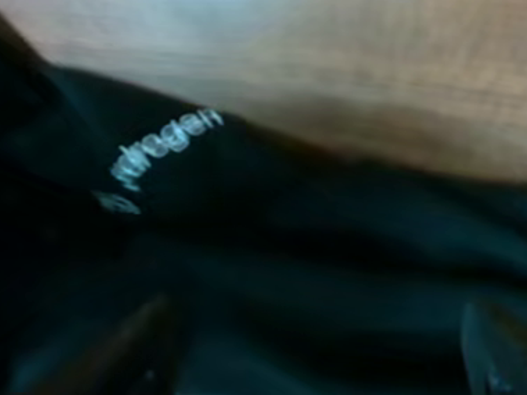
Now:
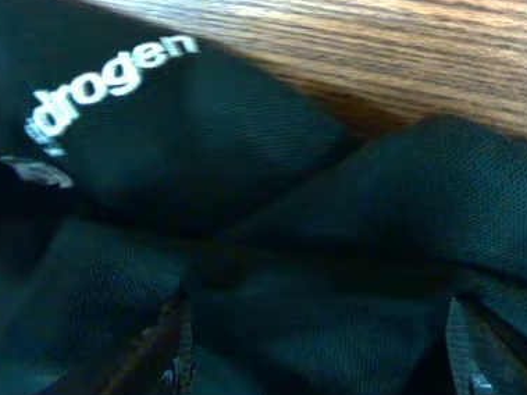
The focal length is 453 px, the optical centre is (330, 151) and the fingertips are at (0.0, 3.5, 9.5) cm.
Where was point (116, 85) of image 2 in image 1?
[174, 145]
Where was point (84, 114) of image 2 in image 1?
[153, 163]
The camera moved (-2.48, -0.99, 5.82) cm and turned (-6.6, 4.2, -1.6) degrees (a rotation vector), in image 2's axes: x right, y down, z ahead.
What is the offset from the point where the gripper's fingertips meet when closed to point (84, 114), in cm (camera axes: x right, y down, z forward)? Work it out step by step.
In image 1: (153, 163)
Lens distortion: small, but the point shifts too little to triangulate reliably
Estimated depth ≈ 11.3 cm
Right of the camera = (x - centre x) × depth / focal length = (84 - 330) × 11.3 / 453 = -6.1 cm
Down from the camera = (y - centre y) × depth / focal length = (114 - 151) × 11.3 / 453 = -0.9 cm
From the fingertips = (right, down, depth) - fingertips = (-6.1, -0.9, 11.3) - (0.0, 3.5, 9.5) = (-6.1, -4.4, 1.8) cm
Between the fingers? no
